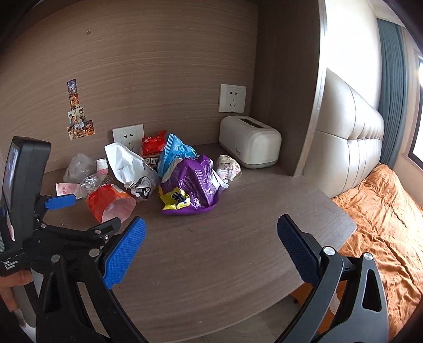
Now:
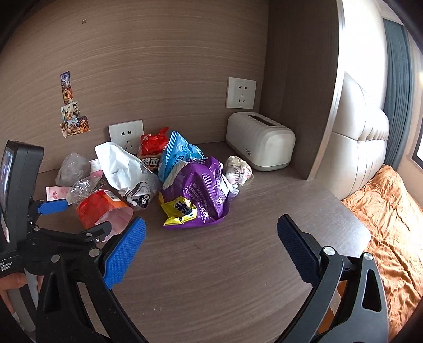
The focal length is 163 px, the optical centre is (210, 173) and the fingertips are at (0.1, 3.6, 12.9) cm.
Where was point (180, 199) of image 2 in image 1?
[176, 190]
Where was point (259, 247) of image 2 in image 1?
[245, 231]
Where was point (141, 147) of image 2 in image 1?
[142, 148]
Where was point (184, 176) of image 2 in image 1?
[180, 171]
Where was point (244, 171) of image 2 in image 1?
[233, 168]
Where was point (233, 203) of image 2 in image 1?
[222, 195]
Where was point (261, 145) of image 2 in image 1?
[248, 145]
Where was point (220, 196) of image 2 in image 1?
[211, 188]
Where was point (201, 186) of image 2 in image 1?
[193, 179]
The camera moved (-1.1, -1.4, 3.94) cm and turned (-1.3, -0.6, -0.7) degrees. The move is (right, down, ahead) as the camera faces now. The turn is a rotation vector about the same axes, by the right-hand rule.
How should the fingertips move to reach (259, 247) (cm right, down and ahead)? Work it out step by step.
Match in image 1: (245, 231)
Lens distortion: too large to triangulate
Depth ≈ 19.1 cm
Right of the camera ≈ 6.3 cm
Down from the camera ≈ 9.7 cm
Offset = (right, down, depth) − fingertips = (6.3, 9.7, 19.1) − (0.1, 3.6, 12.9) = (6.2, 6.1, 6.2) cm
Between the fingers? no
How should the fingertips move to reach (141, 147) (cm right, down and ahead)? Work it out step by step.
Match in image 1: (142, 148)
Lens distortion: small
Corrected for the turn = (142, 148) rotated by (1.3, 0.6, 0.7) degrees = (144, 143)
Parallax in y = 143 − 147 = -4 px, too small to triangulate
Depth ≈ 31.5 cm
Right of the camera ≈ -14.6 cm
Down from the camera ≈ -5.4 cm
Offset = (right, down, depth) − fingertips = (-14.6, -5.4, 31.5) − (0.1, 3.6, 12.9) = (-14.7, -9.0, 18.6) cm
Between the fingers? no
